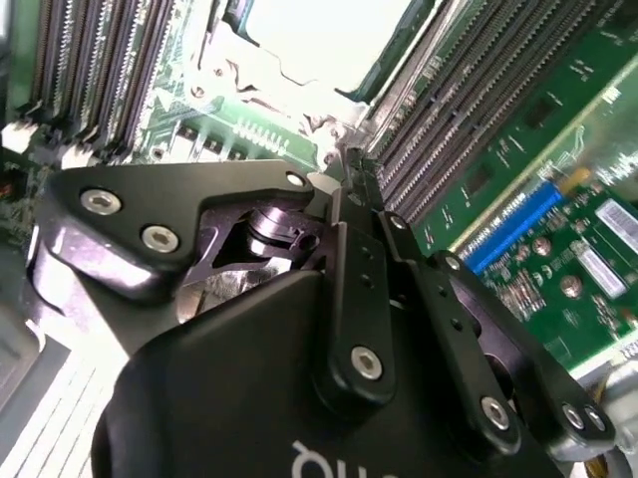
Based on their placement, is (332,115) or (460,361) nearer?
(460,361)

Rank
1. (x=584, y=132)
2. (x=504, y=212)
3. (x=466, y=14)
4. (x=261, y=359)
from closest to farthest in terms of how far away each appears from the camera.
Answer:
(x=261, y=359), (x=466, y=14), (x=584, y=132), (x=504, y=212)

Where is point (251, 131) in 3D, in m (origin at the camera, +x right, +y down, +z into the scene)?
(-0.025, -0.041, 0.153)

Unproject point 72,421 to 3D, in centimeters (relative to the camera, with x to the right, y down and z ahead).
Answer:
(-9.5, 7.1, 15.1)

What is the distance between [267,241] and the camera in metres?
0.120

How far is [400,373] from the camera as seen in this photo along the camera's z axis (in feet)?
0.262

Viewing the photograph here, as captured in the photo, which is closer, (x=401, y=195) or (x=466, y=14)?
(x=466, y=14)

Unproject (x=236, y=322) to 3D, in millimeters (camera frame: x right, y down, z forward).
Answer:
(-14, 15, 71)

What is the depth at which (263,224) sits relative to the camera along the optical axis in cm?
11.7

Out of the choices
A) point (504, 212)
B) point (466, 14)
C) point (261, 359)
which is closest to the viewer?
point (261, 359)

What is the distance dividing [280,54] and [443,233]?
0.291 ft

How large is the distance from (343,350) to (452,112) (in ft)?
0.362

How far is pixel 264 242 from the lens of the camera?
4.72 inches

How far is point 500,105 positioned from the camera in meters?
0.143

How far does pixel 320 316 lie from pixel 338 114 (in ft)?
0.285

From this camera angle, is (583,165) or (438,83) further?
(583,165)

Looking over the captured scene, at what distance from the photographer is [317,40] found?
12.7 centimetres

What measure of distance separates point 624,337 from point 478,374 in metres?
0.070

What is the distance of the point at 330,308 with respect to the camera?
79mm

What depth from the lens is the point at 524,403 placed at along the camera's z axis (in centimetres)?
9.6

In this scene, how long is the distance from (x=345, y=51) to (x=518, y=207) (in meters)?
0.102

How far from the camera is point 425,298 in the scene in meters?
0.095
